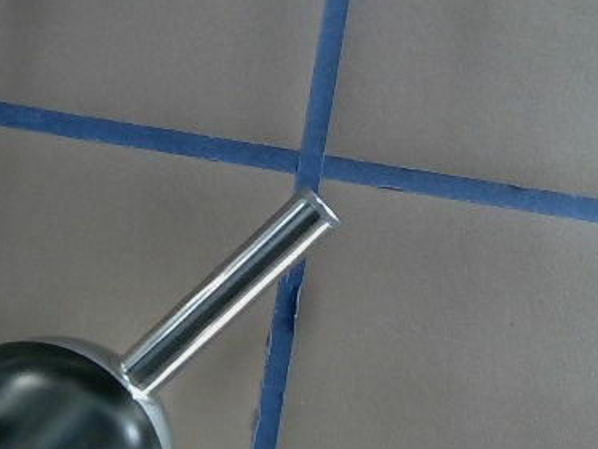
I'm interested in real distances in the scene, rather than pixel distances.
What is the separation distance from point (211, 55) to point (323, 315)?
0.399ft

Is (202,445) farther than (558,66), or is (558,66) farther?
(558,66)

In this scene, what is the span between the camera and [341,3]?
0.33 m

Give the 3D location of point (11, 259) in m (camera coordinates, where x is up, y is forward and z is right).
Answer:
(-0.015, 0.310, -0.122)

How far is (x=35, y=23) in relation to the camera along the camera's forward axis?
31.8 cm

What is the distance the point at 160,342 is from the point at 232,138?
0.10m

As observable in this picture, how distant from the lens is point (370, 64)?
324mm

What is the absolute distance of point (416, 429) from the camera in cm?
31.3

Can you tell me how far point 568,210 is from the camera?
1.061ft

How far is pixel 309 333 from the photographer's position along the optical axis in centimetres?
31.4

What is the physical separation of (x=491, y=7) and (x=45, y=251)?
0.718ft

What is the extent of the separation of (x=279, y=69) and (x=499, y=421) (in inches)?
7.02

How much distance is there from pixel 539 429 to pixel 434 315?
67mm

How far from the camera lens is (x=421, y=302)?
0.32 m

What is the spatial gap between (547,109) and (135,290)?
0.19 meters

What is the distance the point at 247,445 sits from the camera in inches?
12.14

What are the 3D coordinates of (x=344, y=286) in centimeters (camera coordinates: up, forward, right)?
(-2.7, 31.6, 1.9)

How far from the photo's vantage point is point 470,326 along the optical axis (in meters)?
0.32

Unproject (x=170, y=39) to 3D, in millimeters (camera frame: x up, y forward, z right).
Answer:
(79, 320, -55)
